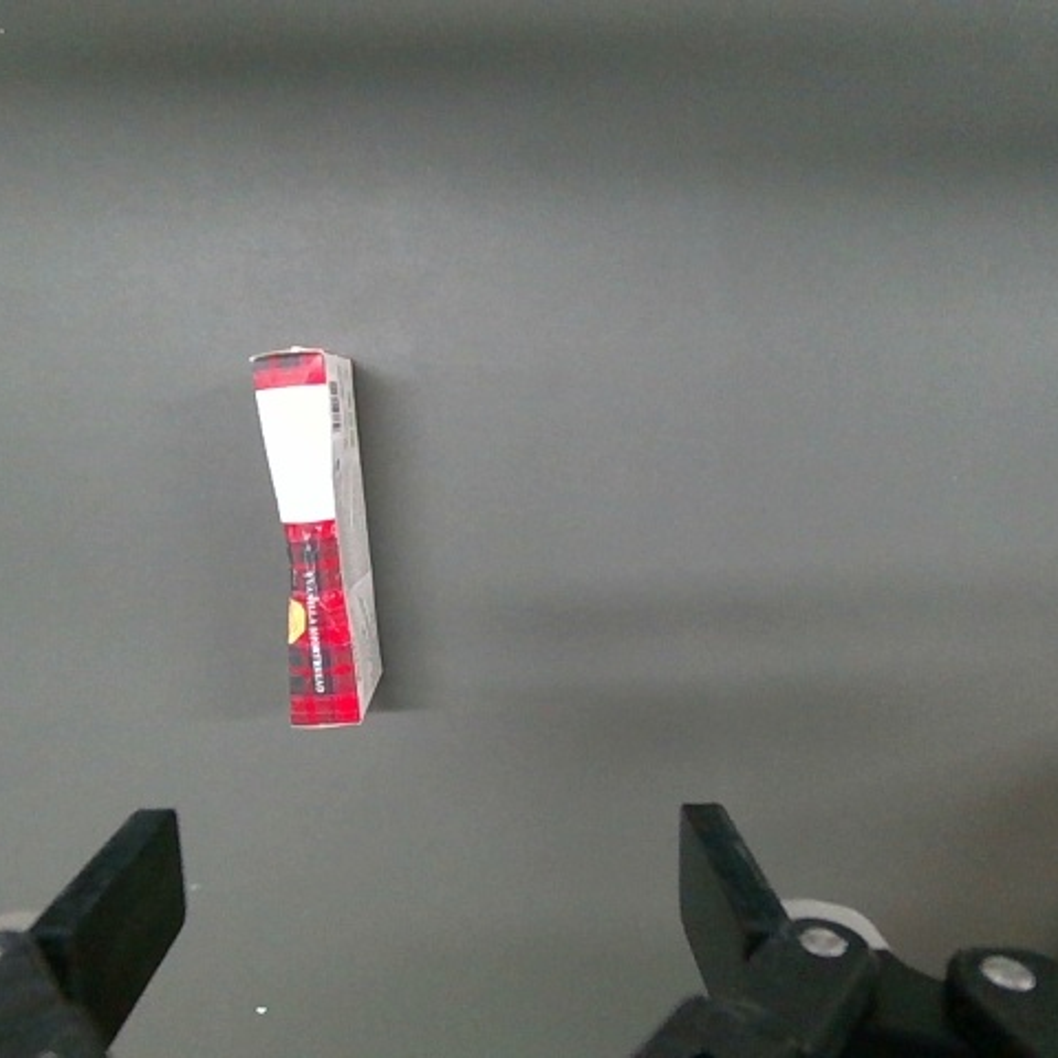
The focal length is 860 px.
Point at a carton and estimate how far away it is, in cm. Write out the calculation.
Pixel: (325, 541)
Opposite edges: (299, 346), (341, 725)
Apparent size = sqrt((341 - 299)^2 + (725 - 346)^2) = 381 px
Real size ≈ 21.5 cm
Distance from the camera = focal length * real size / apparent size = 860 * 21.5 / 381 = 48.5 cm
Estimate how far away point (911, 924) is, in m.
0.606
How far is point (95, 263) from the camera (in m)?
0.518
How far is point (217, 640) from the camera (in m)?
0.561
